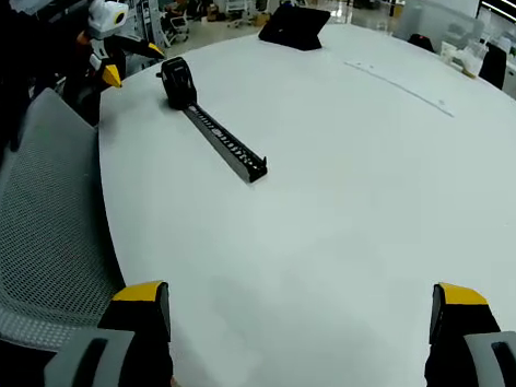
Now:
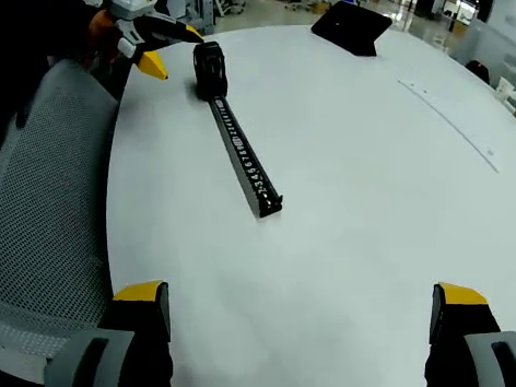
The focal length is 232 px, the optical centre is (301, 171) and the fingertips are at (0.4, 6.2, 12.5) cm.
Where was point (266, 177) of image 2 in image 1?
[248, 150]
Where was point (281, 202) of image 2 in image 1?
[266, 165]
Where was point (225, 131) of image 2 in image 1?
[204, 127]
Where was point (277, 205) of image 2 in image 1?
[263, 168]
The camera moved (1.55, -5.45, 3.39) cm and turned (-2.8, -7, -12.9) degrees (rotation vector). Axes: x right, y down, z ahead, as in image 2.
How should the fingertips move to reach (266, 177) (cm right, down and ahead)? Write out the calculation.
In image 1: (248, 150)
Lens distortion: small
Without the rotation = (248, 150) rotated by (2.8, 7, 12.9) degrees = (284, 131)
Disparity in y = 131 - 177 = -46 px
Pixels from centre = 131 - 171 = -40 px
Depth = (focal length · move down - pixels from centre · move ahead) / disparity = (232 · (-5.45) - (-40) · 3.39) / (-46) = (-1264.4 - (-135.6)) / (-46) = -1128.8 / (-46) = 24.5 cm
Right of the camera ≈ -3.8 cm
Down from the camera ≈ 0.7 cm
Offset = (right, down, depth) - fingertips = (-3.8, 0.7, 24.5) - (0.4, 6.2, 12.5) = (-4.2, -5.5, 12.0) cm
Between the fingers? no
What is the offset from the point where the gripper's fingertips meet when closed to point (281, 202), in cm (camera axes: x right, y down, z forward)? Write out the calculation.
In image 1: (266, 165)
Lens distortion: small
Without the rotation = (266, 165) rotated by (2.8, 7, 12.9) degrees = (298, 149)
Disparity in y = 149 - 202 = -53 px
Pixels from centre = 149 - 171 = -22 px
Depth = (focal length · move down - pixels from centre · move ahead) / disparity = (232 · (-5.45) - (-22) · 3.39) / (-53) = (-1264.4 - (-74.58)) / (-53) = -1189.82 / (-53) = 22.4 cm
Right of the camera = (x - centre x) · depth / focal length = (281 - 301) · 22.4 / 232 = -1.9 cm
Down from the camera = (y - centre y) · depth / focal length = (202 - 171) · 22.4 / 232 = 3.0 cm
Offset = (right, down, depth) - fingertips = (-1.9, 3.0, 22.4) - (0.4, 6.2, 12.5) = (-2.3, -3.2, 9.9) cm
Between the fingers? no
